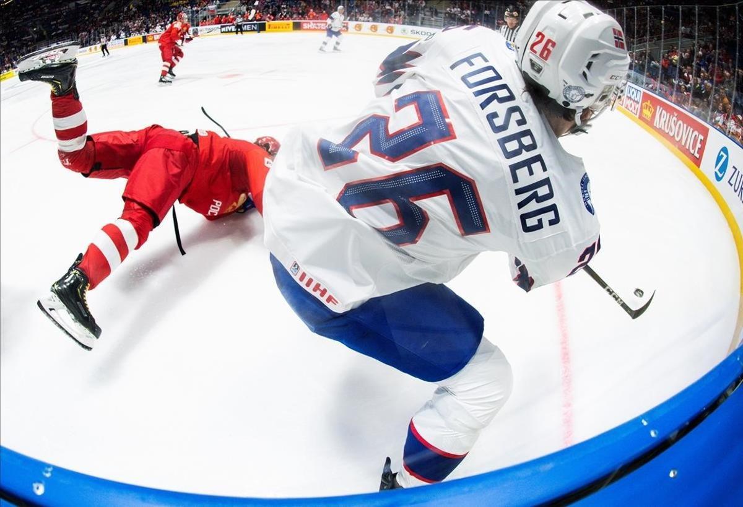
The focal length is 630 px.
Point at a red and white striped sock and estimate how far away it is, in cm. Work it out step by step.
Location: (116, 242)
Opposite edges: (88, 278), (145, 208)
Apparent size = √((145 − 88)² + (278 − 208)²) = 90 px
Physical size ≈ 32.8 cm
Depth = focal length × physical size / apparent size = 630 × 32.8 / 90 = 229.6 cm
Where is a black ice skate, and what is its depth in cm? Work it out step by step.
Location: (71, 307)
Opposite edges: (64, 273), (85, 350)
Apparent size = √((85 − 64)² + (350 − 273)²) = 80 px
Physical size ≈ 25.4 cm
Depth = focal length × physical size / apparent size = 630 × 25.4 / 80 = 200.0 cm
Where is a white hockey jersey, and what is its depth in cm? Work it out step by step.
Location: (430, 181)
Opposite edges: (266, 223), (560, 145)
Apparent size = √((560 − 266)² + (223 − 145)²) = 304 px
Physical size ≈ 71.6 cm
Depth = focal length × physical size / apparent size = 630 × 71.6 / 304 = 148.4 cm
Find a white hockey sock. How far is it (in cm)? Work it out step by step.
Location: (454, 418)
Opposite edges: (404, 486), (502, 352)
Apparent size = √((502 − 404)² + (486 − 352)²) = 166 px
Physical size ≈ 42.2 cm
Depth = focal length × physical size / apparent size = 630 × 42.2 / 166 = 160.2 cm
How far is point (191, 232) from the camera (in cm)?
280.1
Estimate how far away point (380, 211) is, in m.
1.494
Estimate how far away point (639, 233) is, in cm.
204.1
